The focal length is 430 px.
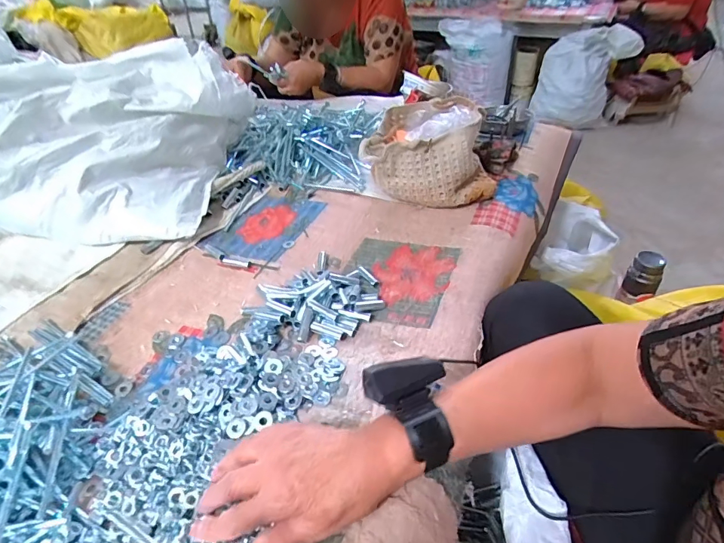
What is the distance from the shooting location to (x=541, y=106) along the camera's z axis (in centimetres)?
216.2

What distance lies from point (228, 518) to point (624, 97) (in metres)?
2.76

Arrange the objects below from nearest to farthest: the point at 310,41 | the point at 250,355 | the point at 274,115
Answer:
the point at 250,355, the point at 274,115, the point at 310,41

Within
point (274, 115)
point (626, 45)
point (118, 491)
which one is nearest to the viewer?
point (118, 491)

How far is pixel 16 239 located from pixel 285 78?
2.309 feet

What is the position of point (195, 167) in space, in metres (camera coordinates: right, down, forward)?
(-0.289, -0.182, 0.772)

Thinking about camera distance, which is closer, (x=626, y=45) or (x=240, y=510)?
(x=240, y=510)

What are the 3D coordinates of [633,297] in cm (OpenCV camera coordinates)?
(70.6, 6.7, 106.2)

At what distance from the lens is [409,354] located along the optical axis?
480 millimetres

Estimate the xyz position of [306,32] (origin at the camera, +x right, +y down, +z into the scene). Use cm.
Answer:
(-17.2, -75.7, 137.0)

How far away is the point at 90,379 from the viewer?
0.49m

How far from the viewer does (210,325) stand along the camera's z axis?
0.55m

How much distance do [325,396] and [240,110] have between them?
60.4 cm

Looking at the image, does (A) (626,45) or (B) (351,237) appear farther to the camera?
(A) (626,45)

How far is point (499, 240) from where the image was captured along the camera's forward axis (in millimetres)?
628

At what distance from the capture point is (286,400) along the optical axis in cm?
44.9

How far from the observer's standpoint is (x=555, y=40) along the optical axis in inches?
94.60

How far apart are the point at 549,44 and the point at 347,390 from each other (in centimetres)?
271.3

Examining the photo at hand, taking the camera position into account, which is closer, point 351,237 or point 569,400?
point 569,400

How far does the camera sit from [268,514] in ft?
1.05

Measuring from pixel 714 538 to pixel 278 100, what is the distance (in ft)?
4.02

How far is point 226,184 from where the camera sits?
78.7cm

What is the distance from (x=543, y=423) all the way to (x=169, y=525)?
0.32m
